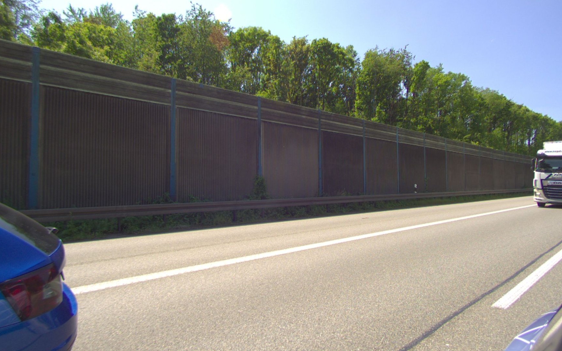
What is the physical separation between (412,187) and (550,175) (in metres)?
7.46

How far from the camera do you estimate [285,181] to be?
14962 millimetres

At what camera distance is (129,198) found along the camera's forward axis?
33.7ft

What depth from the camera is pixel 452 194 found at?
79.2ft

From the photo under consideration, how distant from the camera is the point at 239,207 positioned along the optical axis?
1141 centimetres

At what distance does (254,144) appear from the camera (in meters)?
13.8

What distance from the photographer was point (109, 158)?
390 inches

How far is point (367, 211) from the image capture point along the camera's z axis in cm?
1546

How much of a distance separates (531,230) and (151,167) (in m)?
12.1

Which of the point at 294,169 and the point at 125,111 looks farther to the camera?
the point at 294,169

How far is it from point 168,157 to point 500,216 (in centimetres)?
1354

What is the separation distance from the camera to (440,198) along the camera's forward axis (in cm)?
2332

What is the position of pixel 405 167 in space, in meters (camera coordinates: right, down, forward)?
(8.58, -0.52, 22.55)

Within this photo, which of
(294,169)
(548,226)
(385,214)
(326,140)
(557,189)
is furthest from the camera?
(557,189)

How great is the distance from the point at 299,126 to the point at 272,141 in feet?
6.55

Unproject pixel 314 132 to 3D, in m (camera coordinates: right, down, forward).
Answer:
(1.66, -2.08, 16.41)

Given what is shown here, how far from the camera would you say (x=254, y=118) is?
1397 centimetres

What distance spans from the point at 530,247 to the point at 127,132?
1137cm

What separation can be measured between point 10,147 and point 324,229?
29.4 ft

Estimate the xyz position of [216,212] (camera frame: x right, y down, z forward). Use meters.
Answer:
(-2.22, 1.20, 10.82)

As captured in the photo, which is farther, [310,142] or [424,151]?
[424,151]

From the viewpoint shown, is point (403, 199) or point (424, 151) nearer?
point (403, 199)

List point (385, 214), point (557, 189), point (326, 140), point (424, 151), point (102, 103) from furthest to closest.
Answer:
1. point (424, 151)
2. point (557, 189)
3. point (326, 140)
4. point (385, 214)
5. point (102, 103)
